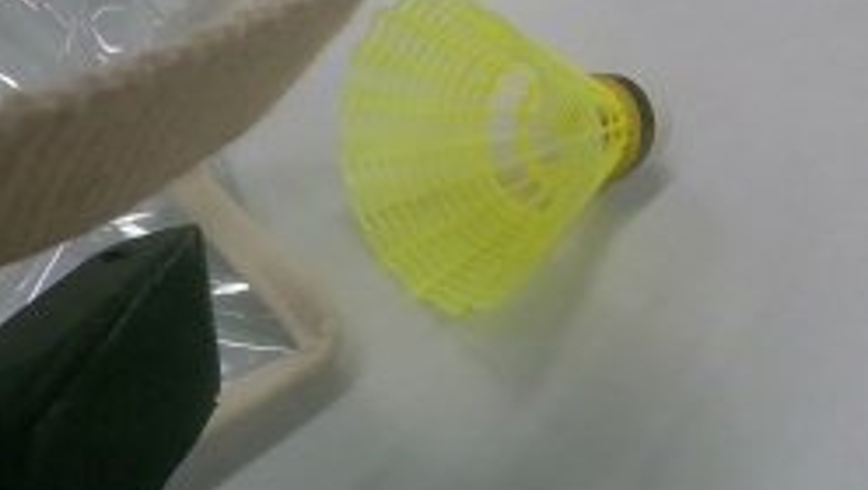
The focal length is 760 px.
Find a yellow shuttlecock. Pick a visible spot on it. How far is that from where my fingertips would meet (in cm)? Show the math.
Where the fingertips would meet: pixel (551, 257), depth ~ 11.4 cm
Yellow shuttlecock: pixel (446, 110), depth ~ 17.8 cm
Ahead = object depth - fingertip depth = 17.8 - 11.4 = 6.4 cm
Right of the fingertips ~ -1.9 cm
Down from the fingertips ~ -3.0 cm
Total distance = sqrt(ahead**2 + right**2 + down**2) = sqrt(6.4**2 + (-1.9)**2 + (-3.0)**2) = 7.3 cm
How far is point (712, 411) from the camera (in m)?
0.154
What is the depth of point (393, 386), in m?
0.150
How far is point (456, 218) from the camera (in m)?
0.179
